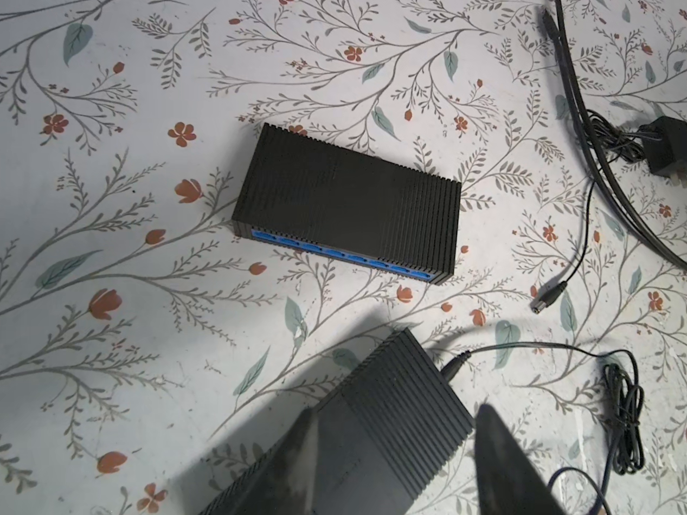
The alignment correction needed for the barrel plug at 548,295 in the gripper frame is 11.8 centimetres right and 8.5 centimetres down.
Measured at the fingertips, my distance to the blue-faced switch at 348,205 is 15.4 centimetres.
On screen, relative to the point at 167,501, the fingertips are higher.
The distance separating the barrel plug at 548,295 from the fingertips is 21.6 centimetres.
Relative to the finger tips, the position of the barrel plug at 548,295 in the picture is higher.
